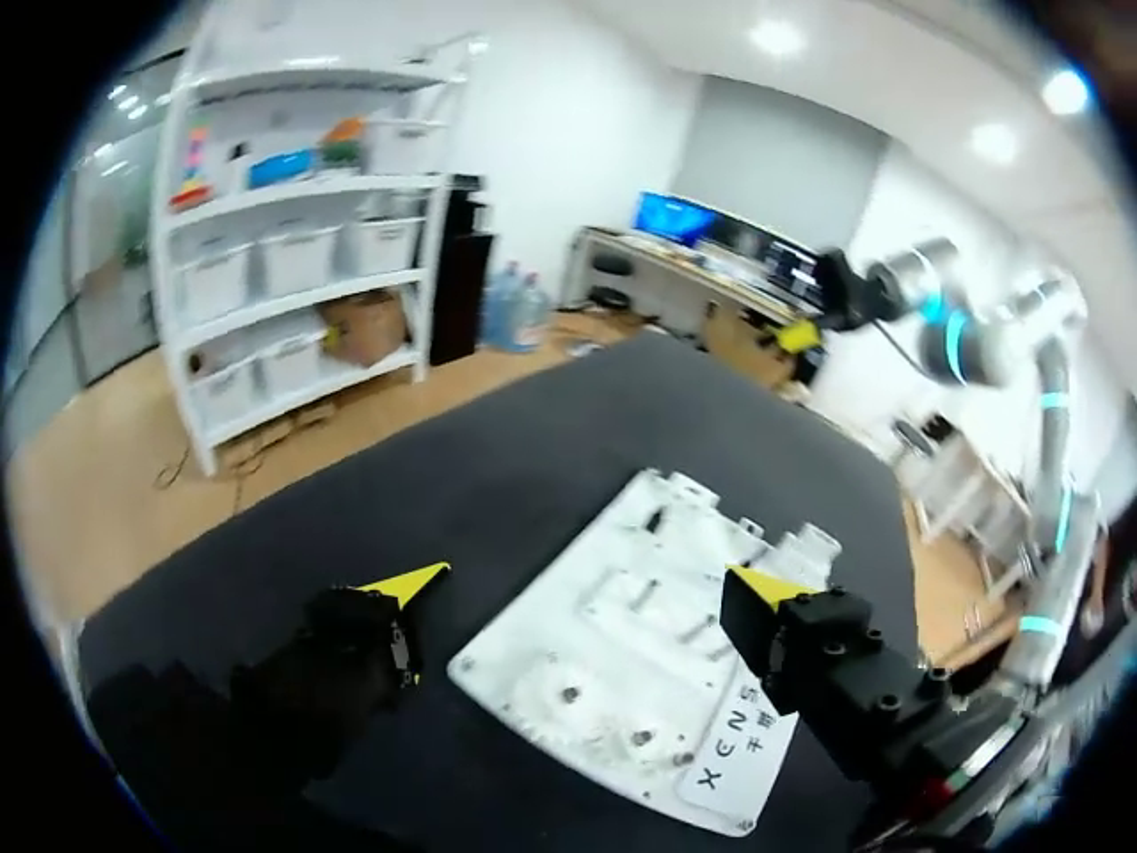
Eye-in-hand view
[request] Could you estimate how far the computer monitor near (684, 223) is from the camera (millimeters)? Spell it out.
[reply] Two thousand five hundred eighty millimetres
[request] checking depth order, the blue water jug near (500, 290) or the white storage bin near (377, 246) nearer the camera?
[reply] The white storage bin
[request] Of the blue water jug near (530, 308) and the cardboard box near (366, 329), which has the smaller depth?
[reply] The cardboard box
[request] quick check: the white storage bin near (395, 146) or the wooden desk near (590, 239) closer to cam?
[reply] The white storage bin
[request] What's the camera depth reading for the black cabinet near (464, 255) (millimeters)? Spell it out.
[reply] One thousand five hundred three millimetres
